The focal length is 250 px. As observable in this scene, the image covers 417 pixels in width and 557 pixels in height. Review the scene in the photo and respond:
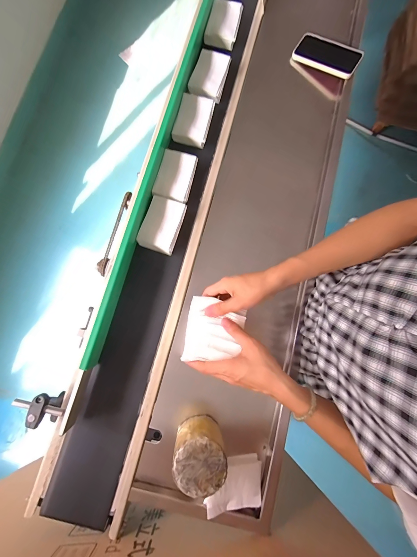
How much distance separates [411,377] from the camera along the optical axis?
0.704 ft

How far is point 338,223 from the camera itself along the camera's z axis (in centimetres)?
179.1

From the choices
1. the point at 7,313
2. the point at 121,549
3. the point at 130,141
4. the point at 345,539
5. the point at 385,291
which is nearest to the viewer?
the point at 385,291

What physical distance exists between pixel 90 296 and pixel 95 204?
62.8 cm

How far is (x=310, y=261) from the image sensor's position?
387 mm

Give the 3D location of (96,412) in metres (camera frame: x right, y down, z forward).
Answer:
(-0.208, 0.248, 0.458)

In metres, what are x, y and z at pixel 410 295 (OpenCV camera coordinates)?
(0.189, 0.016, 0.231)

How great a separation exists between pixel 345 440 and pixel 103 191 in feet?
5.653

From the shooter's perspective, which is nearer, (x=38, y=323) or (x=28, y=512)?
(x=28, y=512)

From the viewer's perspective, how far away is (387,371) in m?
0.237

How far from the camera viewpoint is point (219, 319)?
43.3cm

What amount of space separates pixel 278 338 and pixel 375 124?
1702mm

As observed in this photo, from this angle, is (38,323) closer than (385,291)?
No

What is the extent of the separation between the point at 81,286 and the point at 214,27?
159.9 cm

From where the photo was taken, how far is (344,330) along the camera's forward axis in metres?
0.310

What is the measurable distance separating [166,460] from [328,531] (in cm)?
29.1

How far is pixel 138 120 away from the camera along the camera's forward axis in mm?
1574

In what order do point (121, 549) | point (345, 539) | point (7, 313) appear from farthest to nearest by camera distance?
point (7, 313)
point (121, 549)
point (345, 539)

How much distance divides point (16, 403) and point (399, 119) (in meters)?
2.109

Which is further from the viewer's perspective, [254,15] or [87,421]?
[254,15]

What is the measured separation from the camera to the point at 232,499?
43.0 centimetres

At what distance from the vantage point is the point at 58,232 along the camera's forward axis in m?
1.657

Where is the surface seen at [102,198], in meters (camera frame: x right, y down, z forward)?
(-0.700, -0.527, 1.626)
